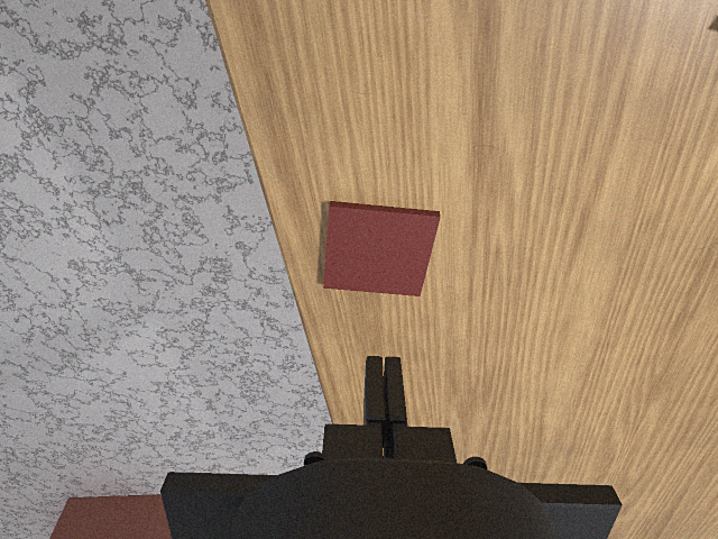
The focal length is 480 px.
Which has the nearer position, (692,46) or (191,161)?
(692,46)

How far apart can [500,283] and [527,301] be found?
21 mm

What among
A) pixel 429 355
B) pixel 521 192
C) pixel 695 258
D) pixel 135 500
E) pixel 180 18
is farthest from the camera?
pixel 135 500

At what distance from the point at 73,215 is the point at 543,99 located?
1.35 metres

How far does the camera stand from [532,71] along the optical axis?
0.593 feet

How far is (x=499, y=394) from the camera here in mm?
316

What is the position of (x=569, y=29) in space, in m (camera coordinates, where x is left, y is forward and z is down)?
(-0.075, 0.171, -0.085)

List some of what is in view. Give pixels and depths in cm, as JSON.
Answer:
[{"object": "tile", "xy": [378, 248], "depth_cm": 23.2}]

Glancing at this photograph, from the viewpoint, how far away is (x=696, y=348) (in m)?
0.28

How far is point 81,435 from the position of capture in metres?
2.00

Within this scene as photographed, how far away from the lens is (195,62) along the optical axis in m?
1.00

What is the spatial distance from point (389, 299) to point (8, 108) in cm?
120.1

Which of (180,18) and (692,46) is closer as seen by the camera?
(692,46)

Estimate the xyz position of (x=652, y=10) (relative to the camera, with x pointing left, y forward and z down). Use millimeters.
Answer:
(-101, 167, -89)

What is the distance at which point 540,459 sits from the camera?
0.37 m

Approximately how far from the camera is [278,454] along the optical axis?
2065mm

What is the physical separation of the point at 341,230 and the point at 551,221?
9.8 cm

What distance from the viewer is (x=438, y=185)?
0.21 meters
